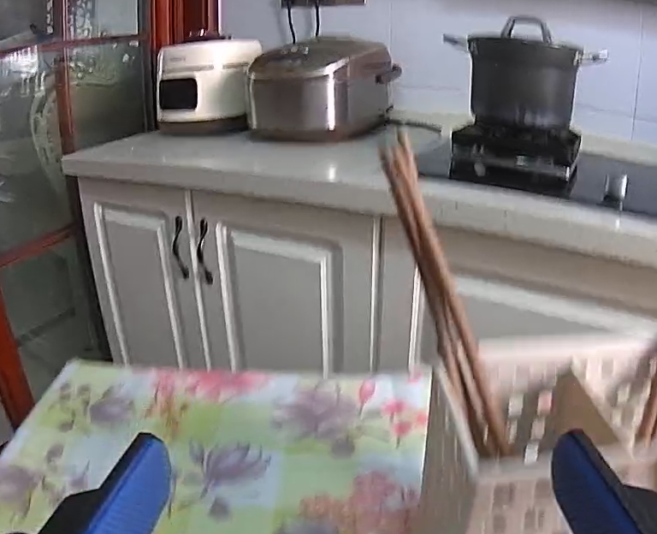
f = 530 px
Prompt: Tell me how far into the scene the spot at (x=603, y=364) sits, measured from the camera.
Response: Maybe 24.6 cm.

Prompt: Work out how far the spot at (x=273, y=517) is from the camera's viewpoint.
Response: Roughly 32.2 cm from the viewpoint.

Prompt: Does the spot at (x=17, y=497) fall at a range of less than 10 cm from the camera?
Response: no

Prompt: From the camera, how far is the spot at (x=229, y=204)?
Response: Roughly 91.2 cm from the viewpoint.

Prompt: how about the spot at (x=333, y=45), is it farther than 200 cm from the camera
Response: no

